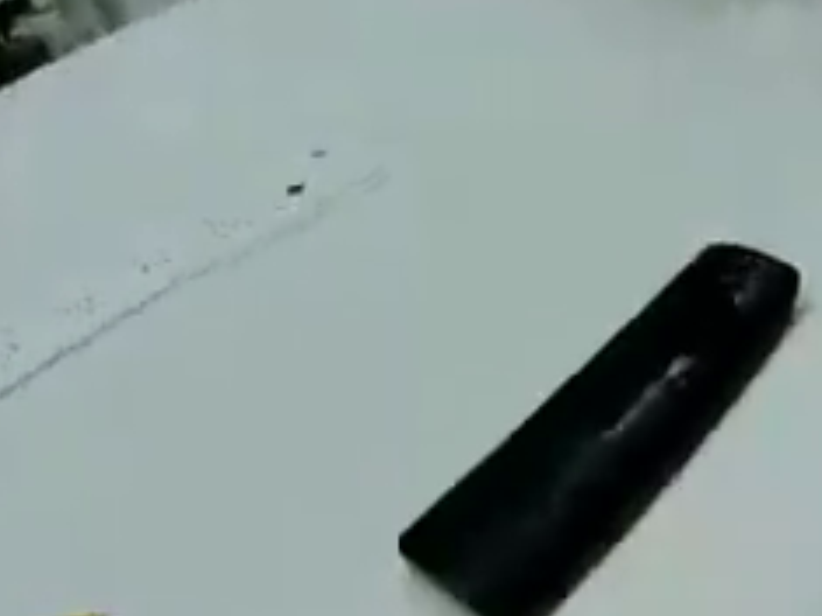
If both were the same real size, which would look bigger in the photo: the white power strip or the long black remote control? the long black remote control
To swap the places of the long black remote control and the white power strip, which way in the image must the white power strip move, left or right? right
Measuring distance in pixels from the image's bottom edge, which of the white power strip or the long black remote control is farther? the white power strip
If someone wrongly assumed the long black remote control and the white power strip were equally far from the camera, would they overestimate or underestimate how big the long black remote control is compared with the white power strip? overestimate
In a coordinate system for this image where y increases upward, would the white power strip get a lower y value than the long black remote control? no
Trimming a strip off just one side edge, which side, right or left, would you crop to cut out the long black remote control but keep the white power strip? right
